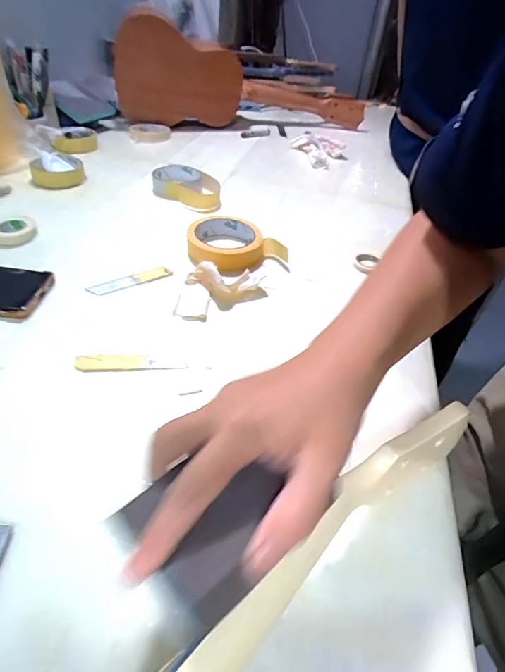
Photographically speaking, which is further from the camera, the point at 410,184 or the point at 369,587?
the point at 410,184

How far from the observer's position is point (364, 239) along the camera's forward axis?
0.61m

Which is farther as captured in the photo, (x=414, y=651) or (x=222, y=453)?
(x=414, y=651)

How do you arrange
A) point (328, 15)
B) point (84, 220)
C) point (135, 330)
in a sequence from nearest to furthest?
1. point (135, 330)
2. point (84, 220)
3. point (328, 15)

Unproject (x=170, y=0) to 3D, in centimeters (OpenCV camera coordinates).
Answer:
(-18.5, -75.7, 93.2)

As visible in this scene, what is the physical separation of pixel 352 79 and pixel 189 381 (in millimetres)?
1358

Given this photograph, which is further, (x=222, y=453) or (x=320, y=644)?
(x=320, y=644)

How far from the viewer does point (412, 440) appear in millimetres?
277

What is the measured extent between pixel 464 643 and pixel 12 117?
0.94 metres

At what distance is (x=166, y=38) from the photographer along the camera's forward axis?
76.2 cm

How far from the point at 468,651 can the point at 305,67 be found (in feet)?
4.15

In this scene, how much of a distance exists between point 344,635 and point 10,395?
1.025ft

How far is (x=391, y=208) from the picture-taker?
71.5 centimetres

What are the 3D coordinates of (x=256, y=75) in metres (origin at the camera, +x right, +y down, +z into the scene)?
(0.010, -0.670, 1.065)

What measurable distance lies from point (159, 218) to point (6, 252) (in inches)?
8.74

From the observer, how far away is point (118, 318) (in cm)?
44.0

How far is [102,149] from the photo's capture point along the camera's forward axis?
0.80m

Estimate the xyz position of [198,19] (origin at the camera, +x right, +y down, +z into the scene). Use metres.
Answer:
(-0.143, -0.841, 1.098)

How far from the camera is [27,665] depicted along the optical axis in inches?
8.77

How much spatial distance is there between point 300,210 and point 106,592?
57.7cm

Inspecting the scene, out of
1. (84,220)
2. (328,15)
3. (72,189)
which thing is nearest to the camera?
(84,220)

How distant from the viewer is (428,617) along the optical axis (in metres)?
0.26

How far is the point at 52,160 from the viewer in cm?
66.6
